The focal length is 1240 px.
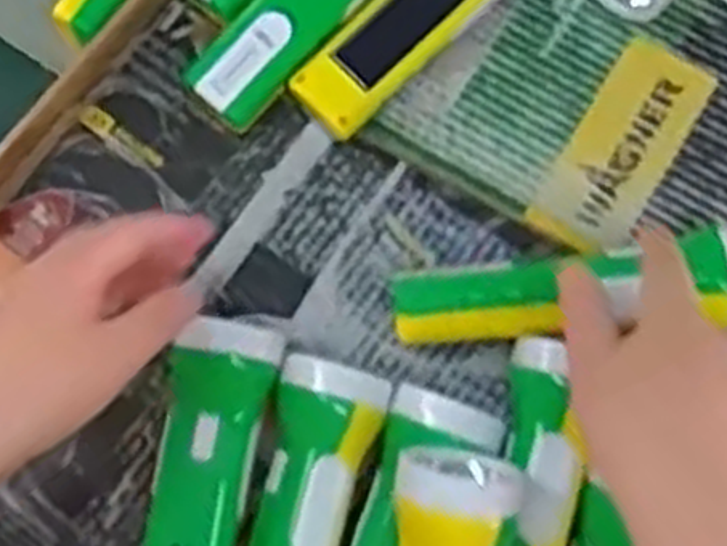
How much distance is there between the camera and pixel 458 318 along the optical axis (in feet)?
1.988

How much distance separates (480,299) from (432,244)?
0.061 m

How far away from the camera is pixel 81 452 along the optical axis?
0.631 meters

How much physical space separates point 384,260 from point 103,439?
17.2 centimetres

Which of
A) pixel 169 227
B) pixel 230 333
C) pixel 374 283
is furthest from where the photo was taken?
pixel 374 283

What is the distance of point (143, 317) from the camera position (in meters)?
0.507

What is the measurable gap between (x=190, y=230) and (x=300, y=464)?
0.411 ft

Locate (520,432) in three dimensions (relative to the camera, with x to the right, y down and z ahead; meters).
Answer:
(0.071, 0.073, 0.591)

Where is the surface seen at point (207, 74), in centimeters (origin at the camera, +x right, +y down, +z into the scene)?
(-8.0, -10.2, 63.2)

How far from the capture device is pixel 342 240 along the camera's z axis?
0.657 meters

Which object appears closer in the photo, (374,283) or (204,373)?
(204,373)

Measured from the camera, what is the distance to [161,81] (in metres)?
0.666

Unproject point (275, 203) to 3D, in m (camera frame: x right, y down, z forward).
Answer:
(-0.047, -0.037, 0.659)

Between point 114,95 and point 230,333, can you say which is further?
point 114,95

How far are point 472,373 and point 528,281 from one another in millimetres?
63

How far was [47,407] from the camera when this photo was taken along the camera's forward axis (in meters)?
0.476

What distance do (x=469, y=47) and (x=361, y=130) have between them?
0.077m

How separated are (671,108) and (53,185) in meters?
0.331

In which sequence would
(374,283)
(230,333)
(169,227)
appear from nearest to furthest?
(169,227), (230,333), (374,283)

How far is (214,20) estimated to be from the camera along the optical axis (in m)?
0.668

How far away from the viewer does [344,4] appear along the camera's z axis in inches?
25.38

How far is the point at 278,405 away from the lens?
1.973 ft
